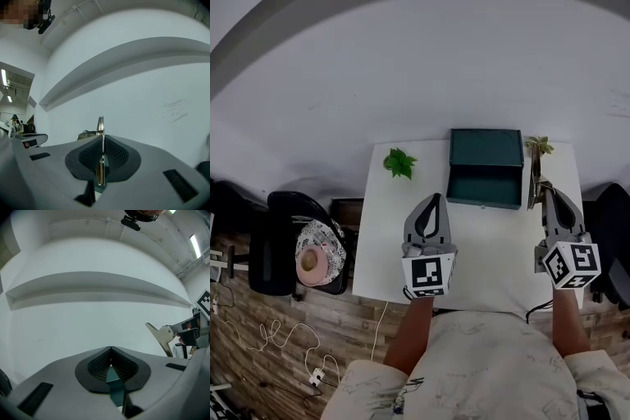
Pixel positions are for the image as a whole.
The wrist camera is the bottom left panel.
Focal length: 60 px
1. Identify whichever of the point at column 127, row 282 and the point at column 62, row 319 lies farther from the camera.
The point at column 127, row 282.
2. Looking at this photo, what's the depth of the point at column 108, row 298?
Approx. 56.0 cm.
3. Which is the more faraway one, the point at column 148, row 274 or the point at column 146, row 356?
The point at column 148, row 274.
